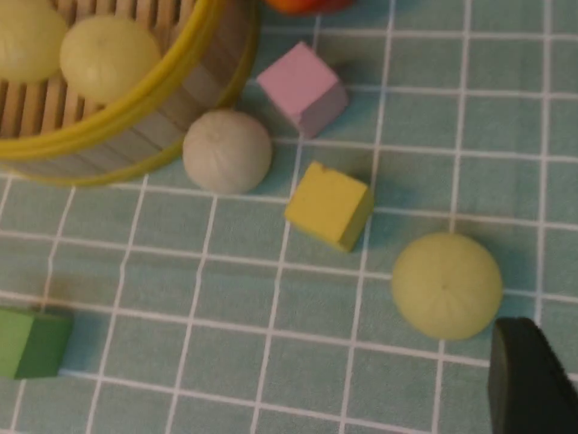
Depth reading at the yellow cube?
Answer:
Around 0.287 meters
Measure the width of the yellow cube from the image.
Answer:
Around 0.043 meters
